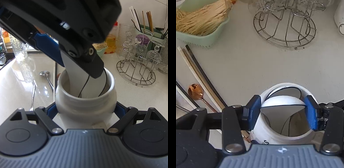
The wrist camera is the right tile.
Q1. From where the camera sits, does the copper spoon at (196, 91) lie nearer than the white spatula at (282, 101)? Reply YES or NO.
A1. NO

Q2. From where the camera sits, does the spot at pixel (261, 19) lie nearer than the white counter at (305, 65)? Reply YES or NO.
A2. NO

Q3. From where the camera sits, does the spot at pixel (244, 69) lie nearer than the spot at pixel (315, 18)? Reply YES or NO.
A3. YES

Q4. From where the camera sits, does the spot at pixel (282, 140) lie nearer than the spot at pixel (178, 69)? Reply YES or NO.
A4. YES

